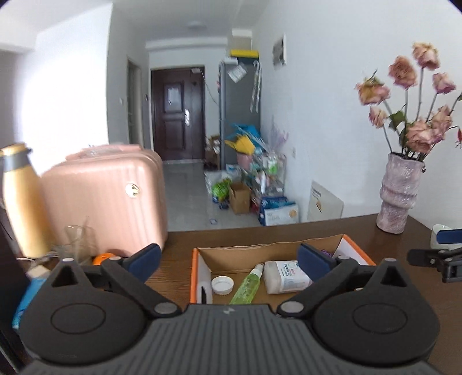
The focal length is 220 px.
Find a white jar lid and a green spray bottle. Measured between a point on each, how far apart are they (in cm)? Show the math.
White jar lid: pixel (222, 284), depth ≈ 38.0 cm
Green spray bottle: pixel (247, 283), depth ≈ 36.0 cm
Offset in the image plane ≈ 4.8 cm
Depth offset = 38.0 - 36.0 = 2.0 cm
Straight-line distance = √(offset in the image plane² + depth offset²) = √(4.8² + 2.0²) = 5.2 cm
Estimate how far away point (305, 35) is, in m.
1.32
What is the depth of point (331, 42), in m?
1.02
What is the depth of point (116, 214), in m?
0.41
